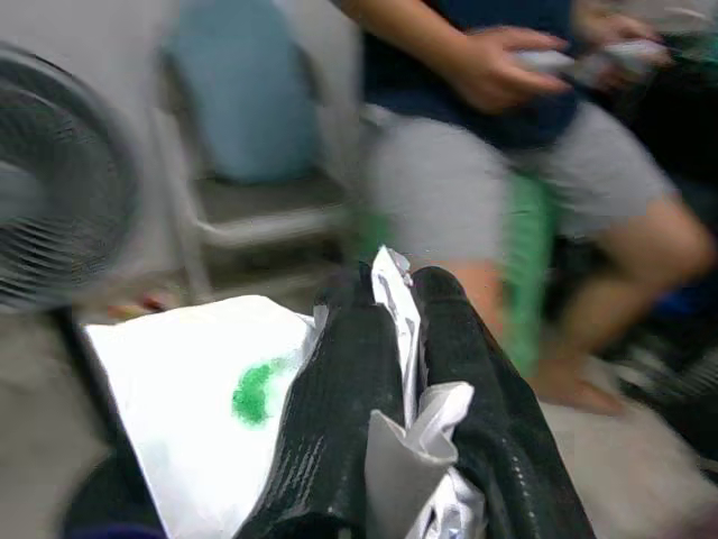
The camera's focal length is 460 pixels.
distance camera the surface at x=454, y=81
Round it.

64 centimetres

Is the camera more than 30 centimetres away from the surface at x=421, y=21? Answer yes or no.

Yes

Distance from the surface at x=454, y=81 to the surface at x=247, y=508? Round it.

66 centimetres

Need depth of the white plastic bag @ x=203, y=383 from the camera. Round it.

9 centimetres

